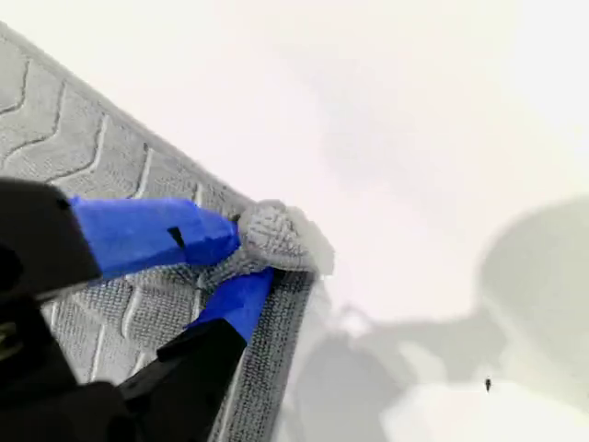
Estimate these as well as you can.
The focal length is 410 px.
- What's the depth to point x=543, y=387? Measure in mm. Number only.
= 102
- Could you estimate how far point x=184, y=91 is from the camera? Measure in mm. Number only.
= 124
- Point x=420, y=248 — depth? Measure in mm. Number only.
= 106
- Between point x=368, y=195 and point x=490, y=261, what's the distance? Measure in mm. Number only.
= 33
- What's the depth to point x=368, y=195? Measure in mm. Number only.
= 107
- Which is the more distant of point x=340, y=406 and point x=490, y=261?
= point x=340, y=406
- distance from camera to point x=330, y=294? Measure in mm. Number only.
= 118
